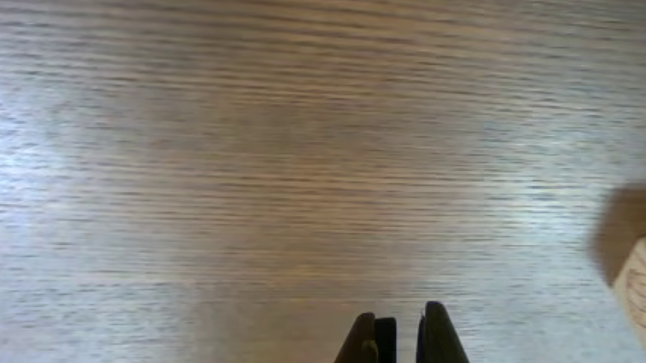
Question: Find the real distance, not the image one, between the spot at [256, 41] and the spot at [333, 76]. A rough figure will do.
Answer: ~0.02 metres

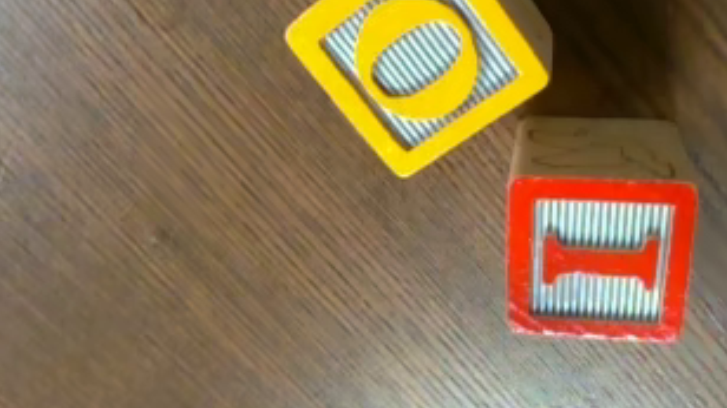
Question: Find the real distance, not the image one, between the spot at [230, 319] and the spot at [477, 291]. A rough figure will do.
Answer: ~0.06 metres

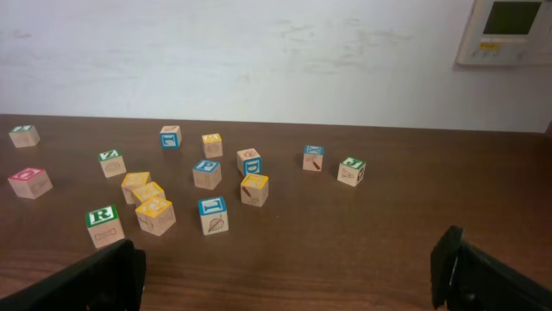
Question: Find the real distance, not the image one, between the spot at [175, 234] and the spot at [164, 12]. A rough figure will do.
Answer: ~0.43 metres

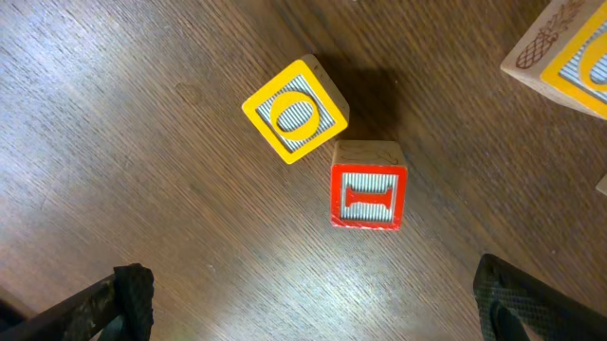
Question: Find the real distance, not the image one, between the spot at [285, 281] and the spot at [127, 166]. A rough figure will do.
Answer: ~0.12 metres

